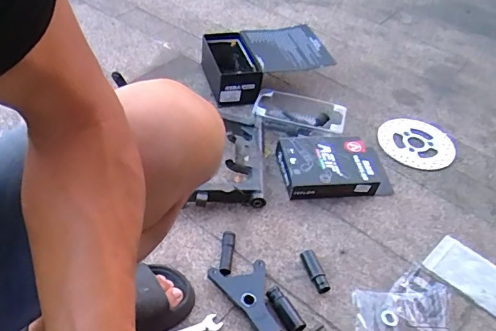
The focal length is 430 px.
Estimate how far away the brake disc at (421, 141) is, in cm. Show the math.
Edges: (377, 131), (455, 157)
True span: about 19.6 cm
Apparent span = sqrt((455 - 377)^2 + (157 - 131)^2) = 82 px
Distance from the camera = focal length * true span / apparent span = 430 * 19.6 / 82 = 102.8 cm
